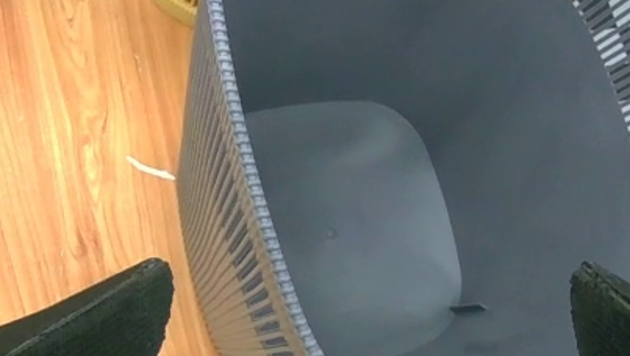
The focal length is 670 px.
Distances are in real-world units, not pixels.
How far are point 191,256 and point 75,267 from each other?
0.249 ft

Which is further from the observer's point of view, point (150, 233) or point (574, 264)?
point (150, 233)

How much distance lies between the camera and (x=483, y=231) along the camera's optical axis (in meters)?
0.483

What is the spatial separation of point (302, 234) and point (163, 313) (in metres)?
0.341

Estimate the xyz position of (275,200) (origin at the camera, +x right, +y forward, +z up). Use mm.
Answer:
(-27, 493, -16)

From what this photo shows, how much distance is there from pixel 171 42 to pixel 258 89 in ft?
0.262

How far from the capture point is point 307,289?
1.581 feet

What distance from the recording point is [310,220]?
0.496m

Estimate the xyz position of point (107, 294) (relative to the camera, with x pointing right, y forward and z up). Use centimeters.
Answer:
(-3.7, 12.5, -2.1)

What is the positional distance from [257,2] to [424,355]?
0.909 ft

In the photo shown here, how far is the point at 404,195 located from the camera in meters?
0.522

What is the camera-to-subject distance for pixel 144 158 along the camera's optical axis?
1.562 feet

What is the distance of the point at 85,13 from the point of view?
492mm

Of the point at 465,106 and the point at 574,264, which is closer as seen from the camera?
the point at 574,264

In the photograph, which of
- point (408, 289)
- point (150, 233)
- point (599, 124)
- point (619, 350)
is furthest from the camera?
point (408, 289)

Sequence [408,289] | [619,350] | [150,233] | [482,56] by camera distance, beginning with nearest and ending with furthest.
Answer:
[619,350] → [482,56] → [150,233] → [408,289]

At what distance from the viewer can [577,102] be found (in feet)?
1.247

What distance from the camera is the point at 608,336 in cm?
11.8

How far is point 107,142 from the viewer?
1.548ft

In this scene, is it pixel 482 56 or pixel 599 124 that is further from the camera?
pixel 482 56

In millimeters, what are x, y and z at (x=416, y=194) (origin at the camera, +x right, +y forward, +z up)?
(81, 525, -13)

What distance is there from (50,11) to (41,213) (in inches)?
5.56

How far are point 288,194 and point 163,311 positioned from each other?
13.62 inches
